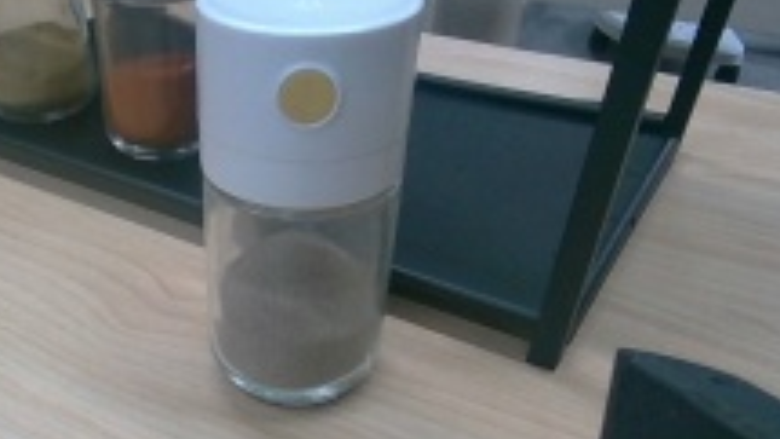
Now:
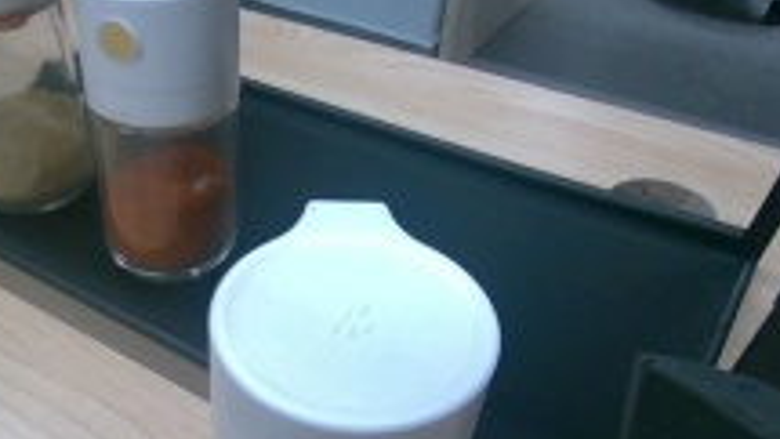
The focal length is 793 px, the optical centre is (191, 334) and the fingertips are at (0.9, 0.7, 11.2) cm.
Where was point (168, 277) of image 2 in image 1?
[160, 157]
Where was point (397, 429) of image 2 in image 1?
[345, 35]
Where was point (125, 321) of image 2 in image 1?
[121, 190]
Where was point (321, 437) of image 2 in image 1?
[284, 47]
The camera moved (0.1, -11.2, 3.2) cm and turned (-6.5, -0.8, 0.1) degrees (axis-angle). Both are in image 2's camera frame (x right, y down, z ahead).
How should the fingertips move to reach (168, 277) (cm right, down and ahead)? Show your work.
Same point in image 1: (160, 157)
Lens distortion: small
With the camera's turn undone = (160, 157) rotated by (6.5, 0.8, -0.1) degrees = (170, 60)
Parallax in y = 60 - 277 = -217 px
Pixels from centre = 60 - 334 = -274 px
Depth = (focal length · move down - pixels from centre · move ahead) / parallax = (793 · (-11.2) - (-274) · 3.2) / (-217) = (-8881.6 - (-876.8)) / (-217) = -8004.8 / (-217) = 36.9 cm
Right of the camera = (x - centre x) · depth / focal length = (168 - 191) · 36.9 / 793 = -1.1 cm
Down from the camera = (y - centre y) · depth / focal length = (277 - 334) · 36.9 / 793 = -2.7 cm
Offset = (right, down, depth) - fingertips = (-1.1, -2.7, 36.9) - (0.9, 0.7, 11.2) = (-2.0, -3.4, 25.7) cm
Between the fingers? no
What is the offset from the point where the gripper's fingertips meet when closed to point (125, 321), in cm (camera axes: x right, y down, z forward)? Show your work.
Same point in image 1: (121, 190)
Lens distortion: small
With the camera's turn undone = (121, 190) rotated by (6.5, 0.8, -0.1) degrees = (130, 95)
Parallax in y = 95 - 321 = -226 px
Pixels from centre = 95 - 334 = -239 px
Depth = (focal length · move down - pixels from centre · move ahead) / parallax = (793 · (-11.2) - (-239) · 3.2) / (-226) = (-8881.6 - (-764.8)) / (-226) = -8116.8 / (-226) = 35.9 cm
Right of the camera = (x - centre x) · depth / focal length = (125 - 191) · 35.9 / 793 = -3.0 cm
Down from the camera = (y - centre y) · depth / focal length = (321 - 334) · 35.9 / 793 = -0.6 cm
Offset = (right, down, depth) - fingertips = (-3.0, -0.6, 35.9) - (0.9, 0.7, 11.2) = (-3.9, -1.3, 24.7) cm
Between the fingers? no
